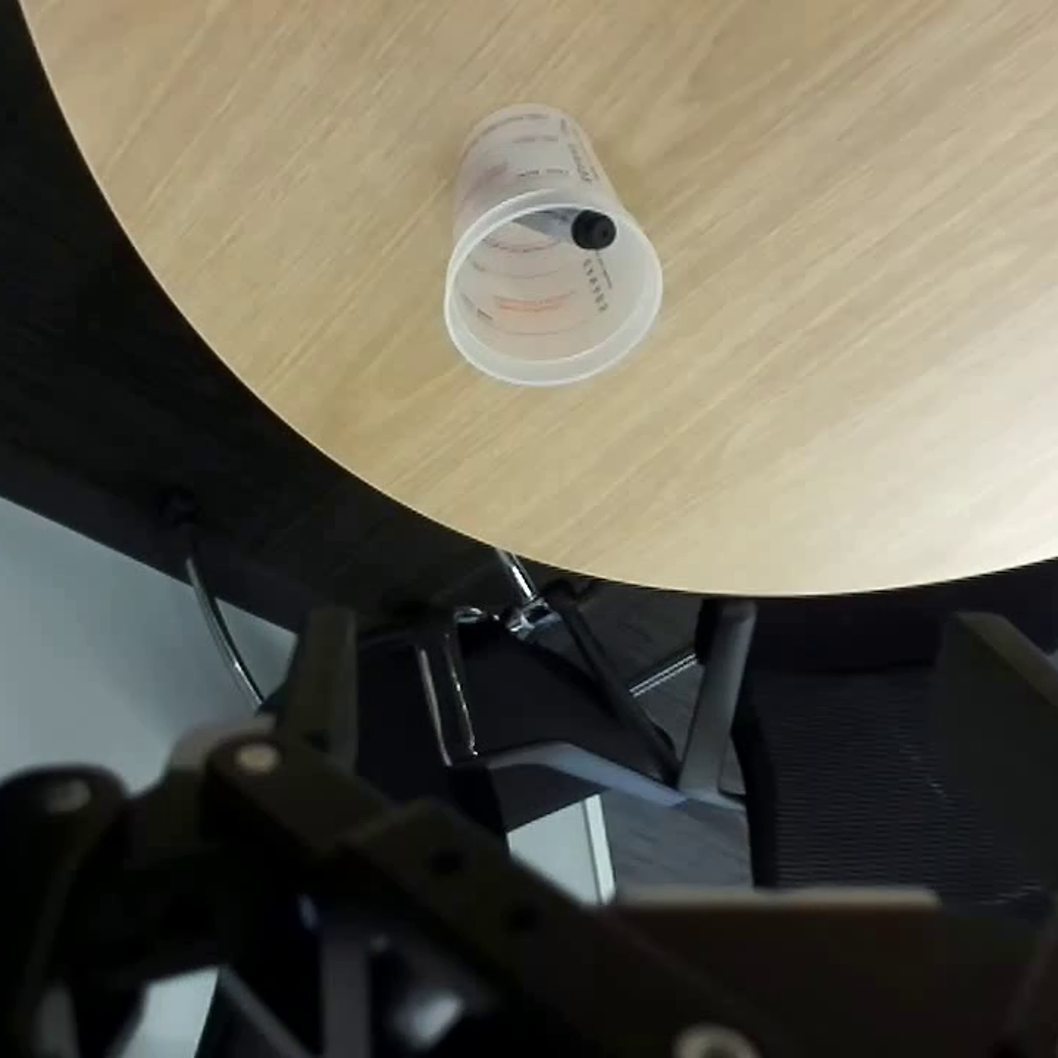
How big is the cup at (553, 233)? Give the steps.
Real size ≈ 12.6 cm
Edge pixels: (553, 109), (553, 385)
Size in the image = 385 - 109 = 276 px
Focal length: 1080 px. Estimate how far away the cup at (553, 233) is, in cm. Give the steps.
Distance = focal length * real size / size in the image = 1080 * 12.6 / 276 = 49.3 cm
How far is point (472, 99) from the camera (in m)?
0.50
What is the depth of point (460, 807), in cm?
107.9
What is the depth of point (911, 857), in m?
1.21
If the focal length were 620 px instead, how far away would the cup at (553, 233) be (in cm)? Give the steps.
Distance = focal length * real size / size in the image = 620 * 12.6 / 276 = 28.3 cm
